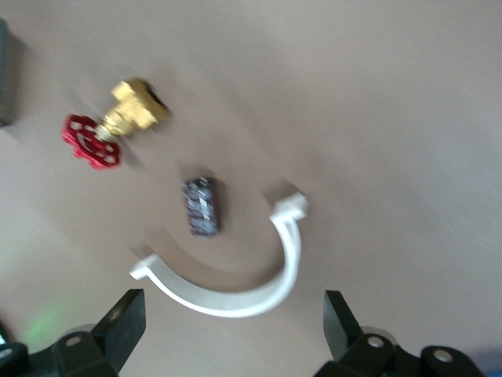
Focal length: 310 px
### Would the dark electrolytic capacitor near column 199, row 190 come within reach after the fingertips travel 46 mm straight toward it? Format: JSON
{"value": false}

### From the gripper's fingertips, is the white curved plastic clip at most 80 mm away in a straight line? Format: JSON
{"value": false}

